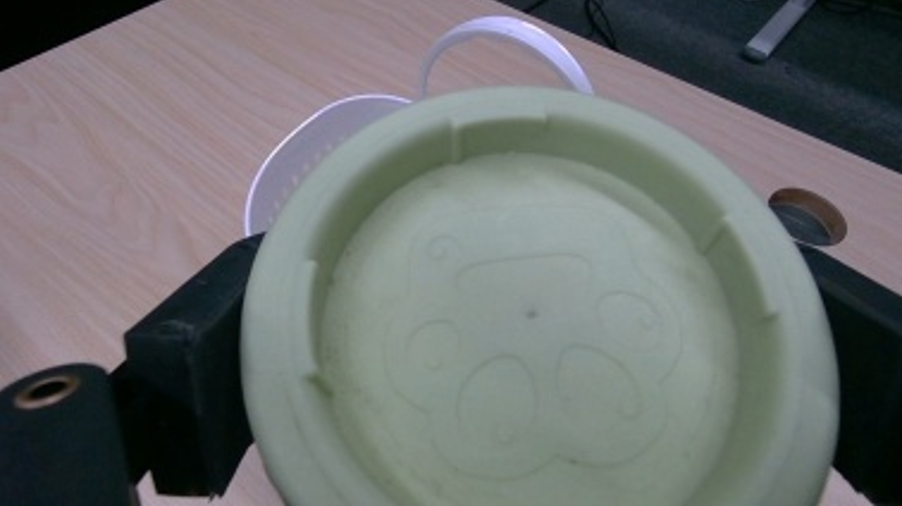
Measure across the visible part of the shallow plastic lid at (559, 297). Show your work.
True span ≈ 7.4 cm
Opposite edges: (246, 297), (817, 297)
Span in the image = 817 - 246 = 571 px
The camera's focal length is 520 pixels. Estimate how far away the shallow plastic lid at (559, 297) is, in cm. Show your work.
Distance = focal length * true span / span in the image = 520 * 7.4 / 571 = 6.7 cm
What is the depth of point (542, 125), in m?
0.080
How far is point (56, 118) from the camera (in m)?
0.375
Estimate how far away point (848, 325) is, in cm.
6.7
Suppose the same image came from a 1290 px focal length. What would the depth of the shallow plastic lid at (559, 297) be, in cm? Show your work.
Distance = focal length * true span / span in the image = 1290 * 7.4 / 571 = 16.7 cm
